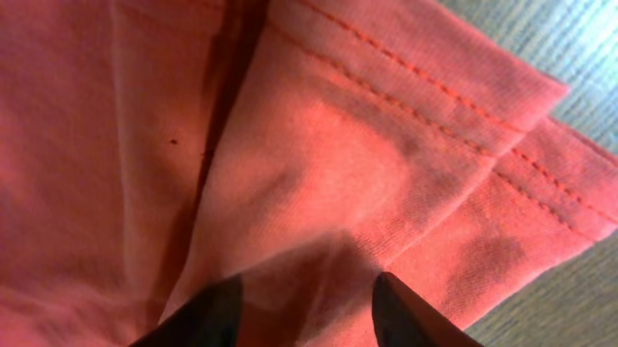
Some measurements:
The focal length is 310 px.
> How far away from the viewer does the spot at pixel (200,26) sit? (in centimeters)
The spot at pixel (200,26) sits about 7.6 centimeters away.
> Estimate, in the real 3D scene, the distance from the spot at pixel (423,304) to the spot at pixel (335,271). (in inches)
Best guess: 1.2 inches.
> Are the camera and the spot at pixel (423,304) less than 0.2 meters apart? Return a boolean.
True
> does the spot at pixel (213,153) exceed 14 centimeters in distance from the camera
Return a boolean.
False
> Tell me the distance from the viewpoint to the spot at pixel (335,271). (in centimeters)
That's 9.6 centimeters.
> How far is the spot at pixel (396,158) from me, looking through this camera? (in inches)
Around 3.1 inches.
